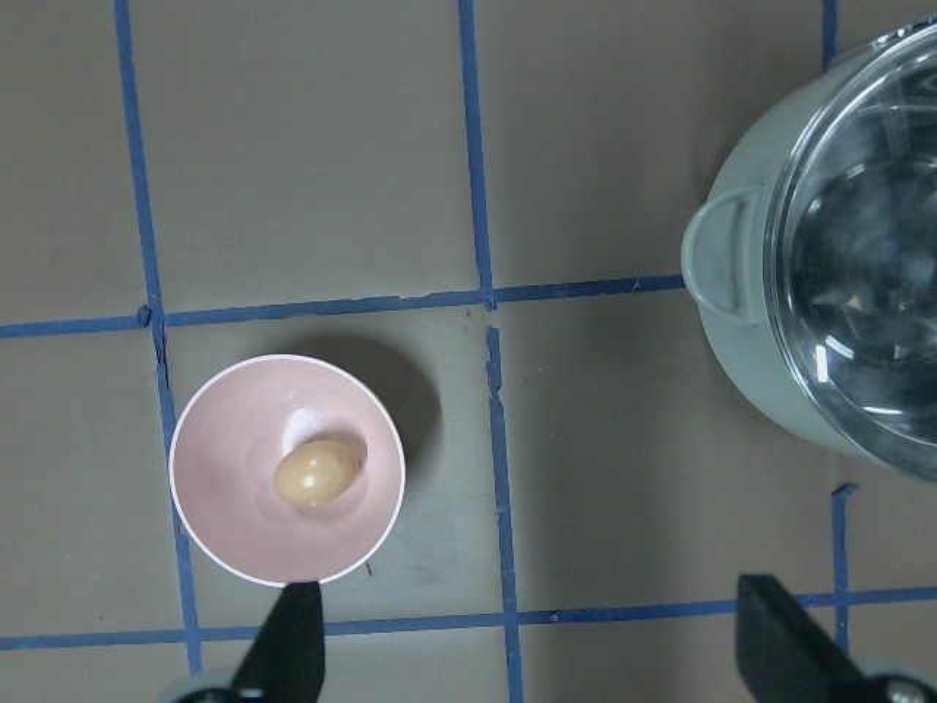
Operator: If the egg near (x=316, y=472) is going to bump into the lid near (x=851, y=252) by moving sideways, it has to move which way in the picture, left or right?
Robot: right
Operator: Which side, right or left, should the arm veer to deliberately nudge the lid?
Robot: right
